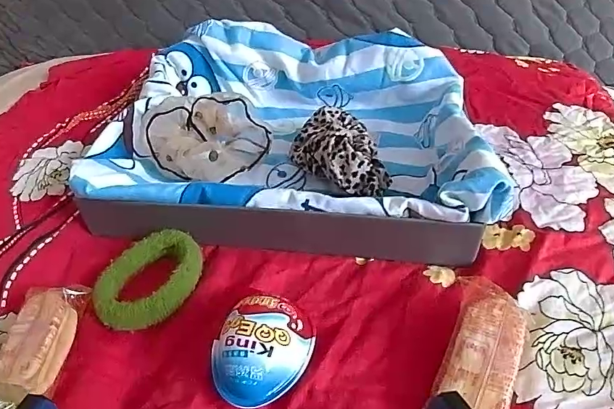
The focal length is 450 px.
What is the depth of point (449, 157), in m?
0.29
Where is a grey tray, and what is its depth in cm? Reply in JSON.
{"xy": [285, 230], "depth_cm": 29.6}
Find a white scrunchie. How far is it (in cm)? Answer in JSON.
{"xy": [204, 135], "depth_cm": 37.3}
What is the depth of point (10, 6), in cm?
65.6
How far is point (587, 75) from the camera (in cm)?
42.3
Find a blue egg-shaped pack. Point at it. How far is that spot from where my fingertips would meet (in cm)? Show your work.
Where the fingertips would meet: pixel (248, 392), depth ≈ 12.9 cm
Blue egg-shaped pack: pixel (260, 360), depth ≈ 21.6 cm
Forward = object depth − fingertip depth = 21.6 − 12.9 = 8.7 cm
Right of the fingertips ≈ 0.6 cm
Down from the fingertips ≈ 0.8 cm
Distance = √(forward² + right² + down²) = √(8.7² + 0.6² + 0.8²) = 8.8 cm
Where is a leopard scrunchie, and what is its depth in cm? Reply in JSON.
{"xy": [341, 157], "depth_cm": 30.7}
